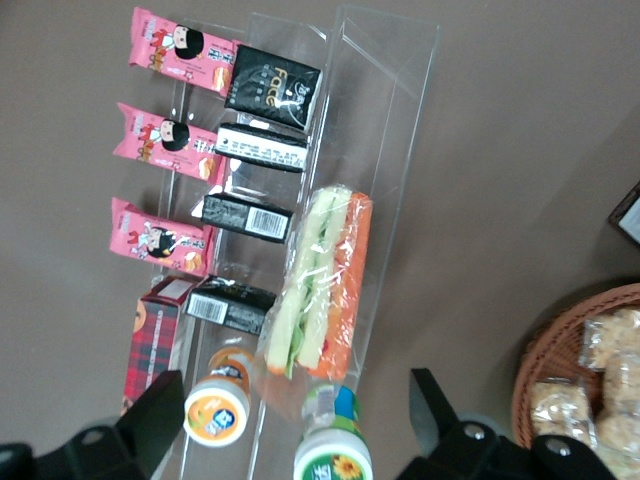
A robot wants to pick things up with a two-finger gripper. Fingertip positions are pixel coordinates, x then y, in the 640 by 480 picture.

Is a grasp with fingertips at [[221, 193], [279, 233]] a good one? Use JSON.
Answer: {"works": false, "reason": "too_narrow"}

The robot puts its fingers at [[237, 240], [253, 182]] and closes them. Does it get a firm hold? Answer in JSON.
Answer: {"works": true}

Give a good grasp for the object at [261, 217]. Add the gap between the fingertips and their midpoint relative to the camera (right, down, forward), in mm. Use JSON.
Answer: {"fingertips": [[240, 245], [260, 180]], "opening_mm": 61, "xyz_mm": [-66, -24, 344]}

